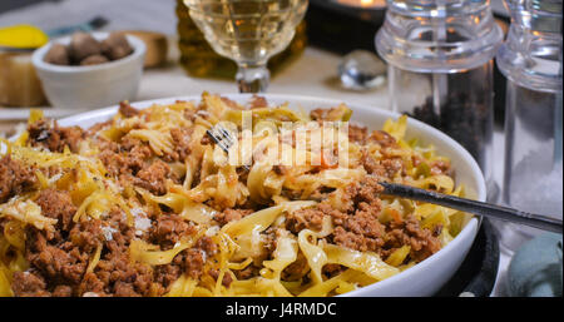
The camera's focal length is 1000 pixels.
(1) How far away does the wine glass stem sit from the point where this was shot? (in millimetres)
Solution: 764 mm.
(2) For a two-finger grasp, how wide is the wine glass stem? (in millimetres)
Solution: 20 mm.
